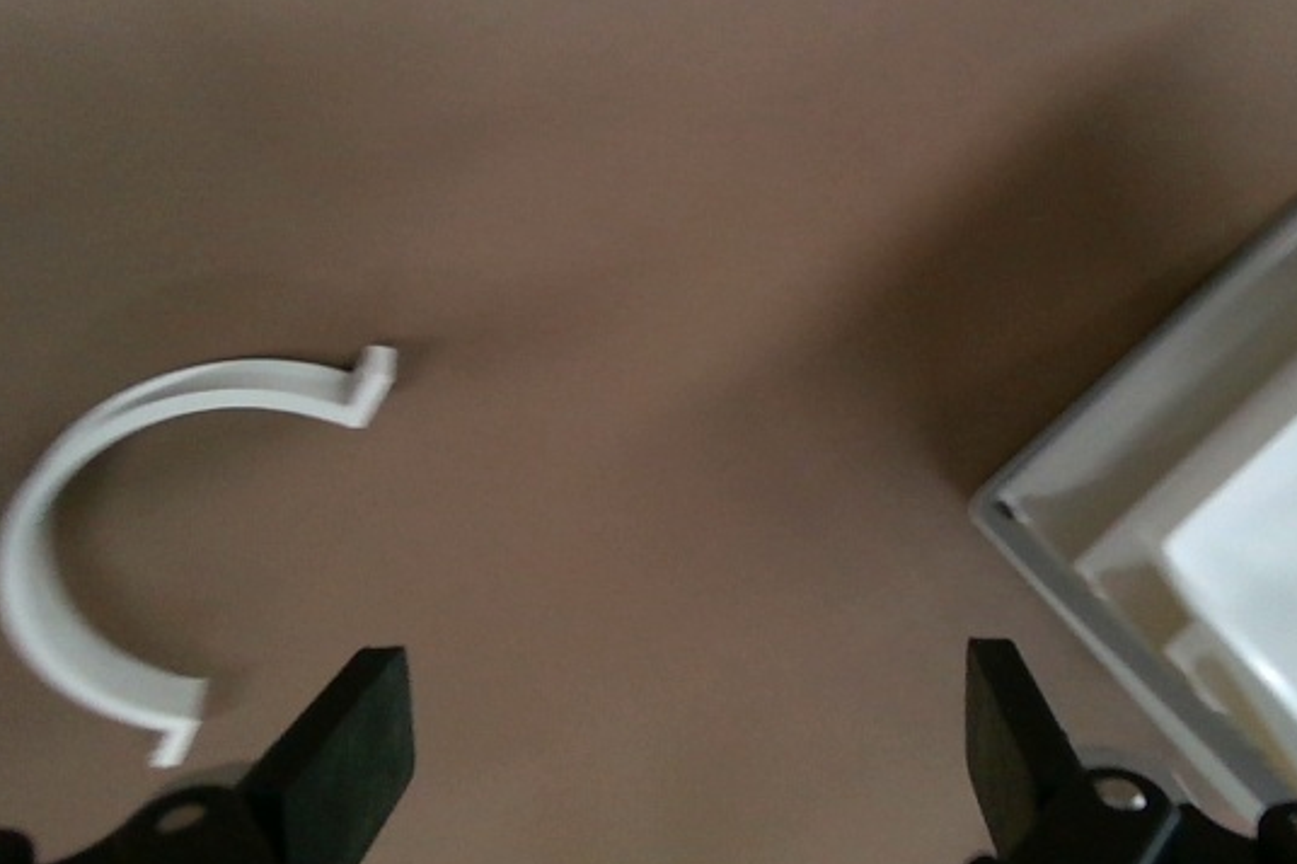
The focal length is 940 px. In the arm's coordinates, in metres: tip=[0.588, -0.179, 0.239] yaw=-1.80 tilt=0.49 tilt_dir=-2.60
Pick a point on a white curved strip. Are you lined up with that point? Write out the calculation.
White curved strip: pixel (49, 632)
Going straight down, the gripper lands at: (510, 226)
Offset right in the image ≈ -0.192 m
Offset up in the image ≈ -0.129 m
Image right, in the arm's axes = (cos(yaw), sin(yaw)) = (cos(-1.80), sin(-1.80)) = (-0.227, -0.974)
Image up, in the arm's axes = (-sin(yaw), cos(yaw)) = (0.974, -0.227)
Move = offset right * image right + offset up * image up = -0.192 * (-0.227, -0.974) + (-0.129) * (0.974, -0.227) = (-0.082, 0.216) m
Target = tip + move = (0.588, -0.179) + (-0.082, 0.216) = (0.506, 0.037) m
Distance to move = sqrt((-0.082)^2 + 0.216^2) = 0.231 m
Lined up (within 0.02 m)? 0.231 >= 0.02, so no
